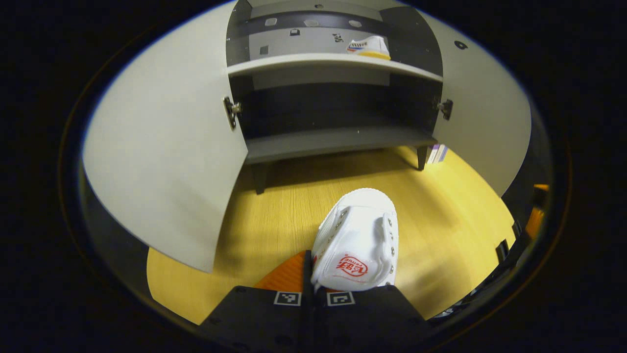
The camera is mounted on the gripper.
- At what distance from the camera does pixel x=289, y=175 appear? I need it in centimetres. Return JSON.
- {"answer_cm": 40.9}
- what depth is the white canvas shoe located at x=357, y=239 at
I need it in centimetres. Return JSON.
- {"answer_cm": 11.4}
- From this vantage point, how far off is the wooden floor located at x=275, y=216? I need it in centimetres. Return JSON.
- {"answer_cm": 31.1}
